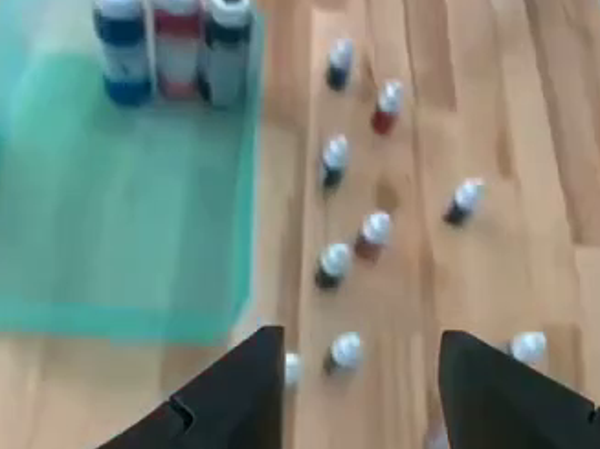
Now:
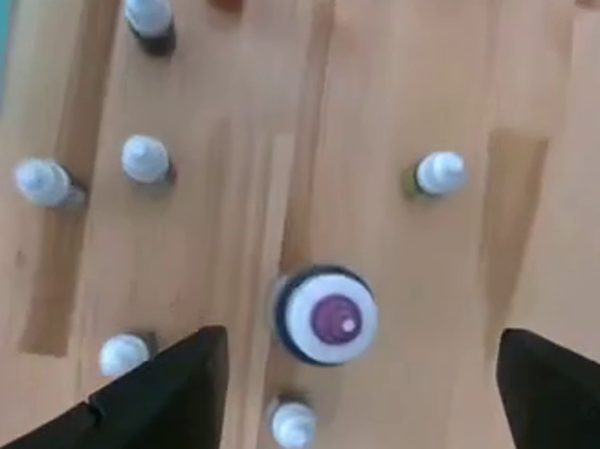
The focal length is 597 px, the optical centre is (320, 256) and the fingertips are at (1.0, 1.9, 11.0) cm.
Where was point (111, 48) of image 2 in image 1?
[299, 286]
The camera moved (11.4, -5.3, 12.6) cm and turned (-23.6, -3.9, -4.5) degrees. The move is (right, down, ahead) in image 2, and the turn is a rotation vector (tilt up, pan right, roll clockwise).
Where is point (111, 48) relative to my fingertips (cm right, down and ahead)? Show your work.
In image 1: (299, 286)
Lens distortion: small
Corrected for the turn = (299, 286) rotated by (23.6, 3.9, 4.5) degrees = (348, 30)
Disparity in x = 348 - 111 = 237 px
Pixels from centre = 348 - 320 = 28 px
Depth = (focal length * move right - pixels from centre * move ahead) / disparity = (597 * 11.4 - 28 * 12.6) / 237 = (6805.8 - 352.8) / 237 = 6453 / 237 = 27.2 cm
Right of the camera: about -9.7 cm
Down from the camera: about -9.6 cm
Offset = (right, down, depth) - fingertips = (-9.7, -9.6, 27.2) - (1.0, 1.9, 11.0) = (-10.7, -11.5, 16.2) cm
Would the fingertips close on that exact spot? no
